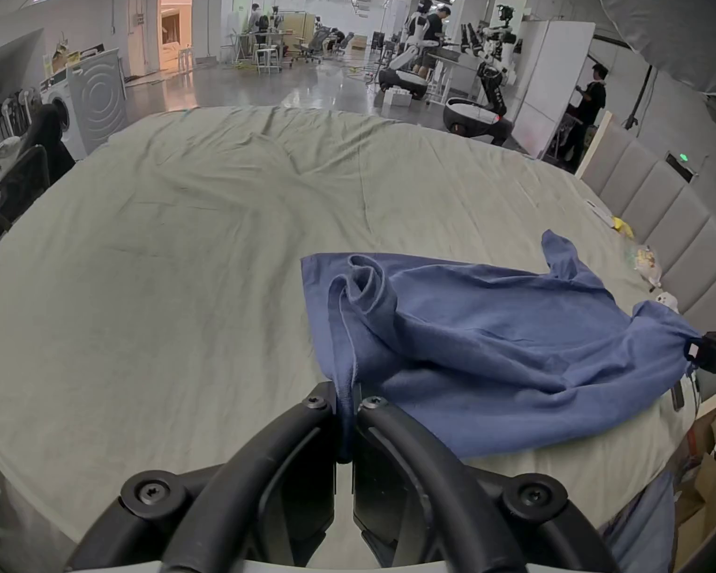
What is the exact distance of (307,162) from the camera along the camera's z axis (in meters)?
0.520

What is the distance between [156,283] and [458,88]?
498.6cm

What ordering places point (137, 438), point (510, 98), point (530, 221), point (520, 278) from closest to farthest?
point (137, 438)
point (520, 278)
point (530, 221)
point (510, 98)

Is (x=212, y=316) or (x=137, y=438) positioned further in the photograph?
(x=212, y=316)

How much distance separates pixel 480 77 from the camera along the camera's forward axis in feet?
6.309

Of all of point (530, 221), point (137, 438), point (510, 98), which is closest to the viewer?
point (137, 438)

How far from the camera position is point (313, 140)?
601 mm

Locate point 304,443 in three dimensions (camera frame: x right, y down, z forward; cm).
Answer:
(-1.6, 4.8, 7.1)

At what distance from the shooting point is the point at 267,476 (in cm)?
5.4

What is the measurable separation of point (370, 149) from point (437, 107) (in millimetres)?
3401

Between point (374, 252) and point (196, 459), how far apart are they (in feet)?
1.106

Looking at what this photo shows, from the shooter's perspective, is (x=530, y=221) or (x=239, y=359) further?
(x=530, y=221)

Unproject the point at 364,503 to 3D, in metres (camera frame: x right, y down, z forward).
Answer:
(0.004, 0.085, 0.082)

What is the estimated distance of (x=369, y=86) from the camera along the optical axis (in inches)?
131.83

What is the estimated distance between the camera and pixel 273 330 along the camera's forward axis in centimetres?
28.5

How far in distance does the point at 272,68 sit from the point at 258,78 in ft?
1.679

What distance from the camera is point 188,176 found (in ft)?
1.427

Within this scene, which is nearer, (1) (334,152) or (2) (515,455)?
(2) (515,455)

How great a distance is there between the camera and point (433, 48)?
2.567 meters

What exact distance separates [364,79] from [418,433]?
5063mm

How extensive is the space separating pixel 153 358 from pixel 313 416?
261 mm

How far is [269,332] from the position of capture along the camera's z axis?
28.2 centimetres

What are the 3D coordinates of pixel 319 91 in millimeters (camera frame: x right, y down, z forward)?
(-496, -2612, 2917)
